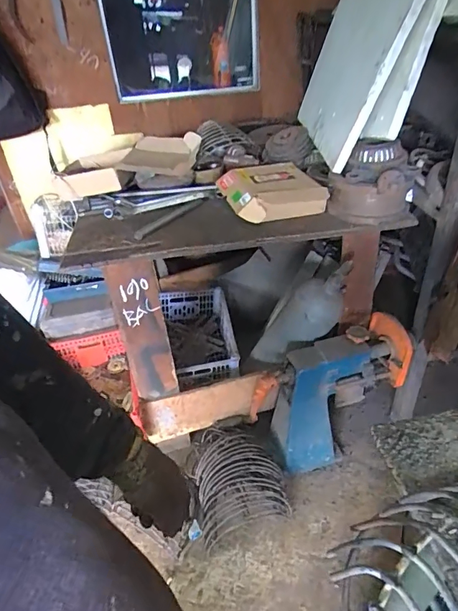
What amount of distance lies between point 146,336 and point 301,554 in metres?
0.744

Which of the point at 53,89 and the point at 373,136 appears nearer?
the point at 373,136

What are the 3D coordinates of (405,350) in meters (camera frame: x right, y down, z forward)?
(0.504, 0.128, 1.215)

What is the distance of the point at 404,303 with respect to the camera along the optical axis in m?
1.512

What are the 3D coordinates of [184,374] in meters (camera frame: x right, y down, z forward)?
(-0.147, 0.228, 1.445)

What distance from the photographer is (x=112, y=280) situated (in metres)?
1.092

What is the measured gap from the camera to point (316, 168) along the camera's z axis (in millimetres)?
1325

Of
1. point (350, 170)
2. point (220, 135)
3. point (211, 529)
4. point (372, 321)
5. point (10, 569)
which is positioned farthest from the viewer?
point (220, 135)

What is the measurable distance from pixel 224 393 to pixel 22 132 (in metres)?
1.304

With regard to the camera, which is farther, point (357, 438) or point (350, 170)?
point (357, 438)

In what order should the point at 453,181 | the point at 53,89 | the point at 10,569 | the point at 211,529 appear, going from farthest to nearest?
the point at 53,89
the point at 211,529
the point at 453,181
the point at 10,569

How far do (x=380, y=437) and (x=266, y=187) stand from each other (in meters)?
0.920

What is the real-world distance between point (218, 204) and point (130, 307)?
0.417 m

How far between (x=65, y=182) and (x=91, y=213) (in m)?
0.124

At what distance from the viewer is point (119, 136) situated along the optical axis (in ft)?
6.039

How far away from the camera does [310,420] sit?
4.324 feet

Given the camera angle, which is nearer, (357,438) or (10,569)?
(10,569)

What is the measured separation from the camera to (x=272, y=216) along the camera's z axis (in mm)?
1133

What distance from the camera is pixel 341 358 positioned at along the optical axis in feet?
3.993

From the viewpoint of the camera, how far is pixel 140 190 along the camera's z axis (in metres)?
1.416

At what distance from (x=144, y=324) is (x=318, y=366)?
502 millimetres

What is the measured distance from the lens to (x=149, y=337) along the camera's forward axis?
1221 millimetres

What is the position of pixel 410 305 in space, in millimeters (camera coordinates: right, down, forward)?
(635, 1, 1490)
